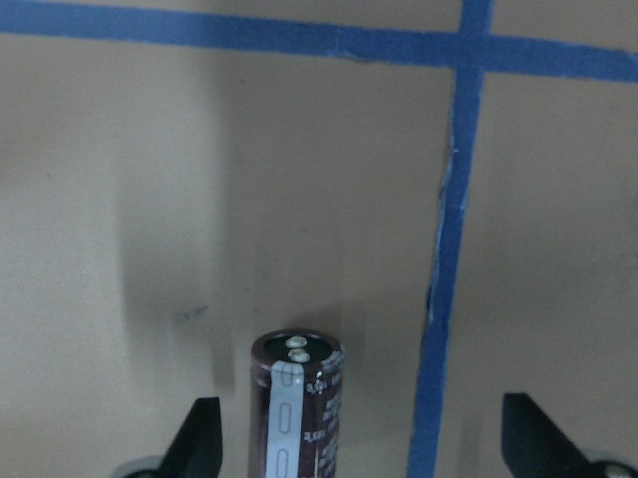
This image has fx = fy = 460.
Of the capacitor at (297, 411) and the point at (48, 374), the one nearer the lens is the capacitor at (297, 411).
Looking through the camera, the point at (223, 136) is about 14.7 cm away.
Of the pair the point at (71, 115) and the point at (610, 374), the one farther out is the point at (610, 374).
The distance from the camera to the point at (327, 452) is 14.5 cm.
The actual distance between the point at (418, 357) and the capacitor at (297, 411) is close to 5.3 cm.
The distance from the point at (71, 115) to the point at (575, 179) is 16.6 cm.
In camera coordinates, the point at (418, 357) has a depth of 16.8 cm.
